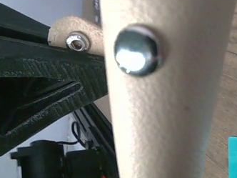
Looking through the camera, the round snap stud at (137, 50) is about 0.039 m away.
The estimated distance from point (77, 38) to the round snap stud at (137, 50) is 0.080 m.
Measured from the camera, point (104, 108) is 0.525 m away.
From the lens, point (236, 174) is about 0.217 m away.
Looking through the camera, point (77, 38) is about 0.116 m away.
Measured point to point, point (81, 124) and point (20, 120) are 0.518 m apart.
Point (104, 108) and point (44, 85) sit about 0.385 m from each other.
